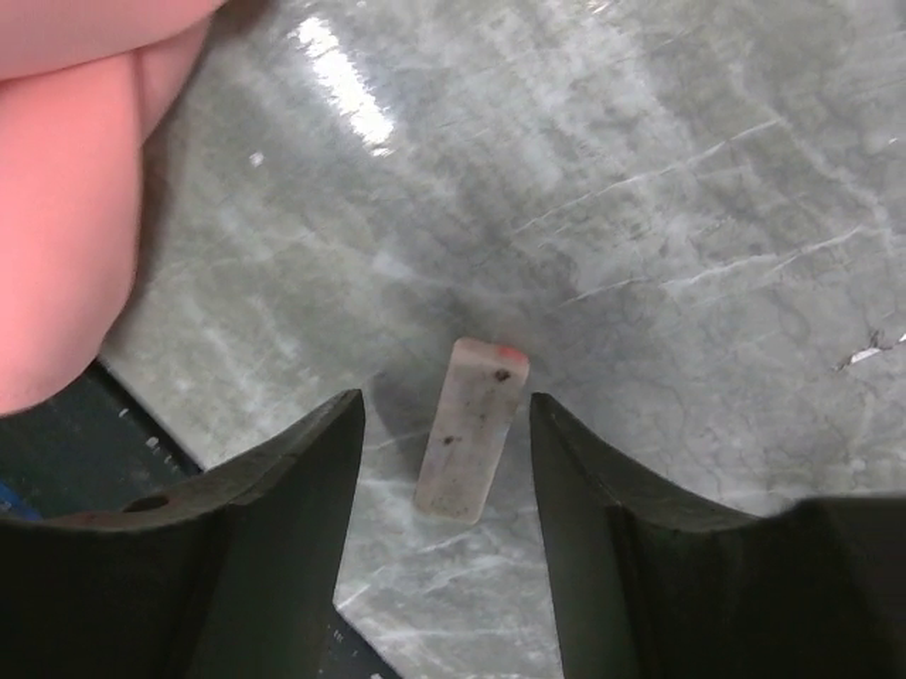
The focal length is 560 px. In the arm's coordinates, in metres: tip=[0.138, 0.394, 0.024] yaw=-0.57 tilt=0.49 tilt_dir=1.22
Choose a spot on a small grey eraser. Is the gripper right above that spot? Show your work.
Small grey eraser: at (473, 427)
Going straight down, the gripper lands at: (443, 405)
Error right in the image ≈ 0.007 m
Error up in the image ≈ -0.006 m
Image right, in the arm's axes = (cos(yaw), sin(yaw)) = (cos(-0.57), sin(-0.57)) = (0.842, -0.540)
Image up, in the arm's axes = (-sin(yaw), cos(yaw)) = (0.540, 0.842)
Move = error right · image right + error up · image up = 0.007 · (0.842, -0.540) + (-0.006) · (0.540, 0.842) = (0.003, -0.009) m
New position = tip + move = (0.138, 0.394) + (0.003, -0.009) = (0.141, 0.385) m
Length of the move = √(0.003² + (-0.009)²) = 0.009 m
Lined up (within 0.02 m)? 0.009 < 0.02, so yes
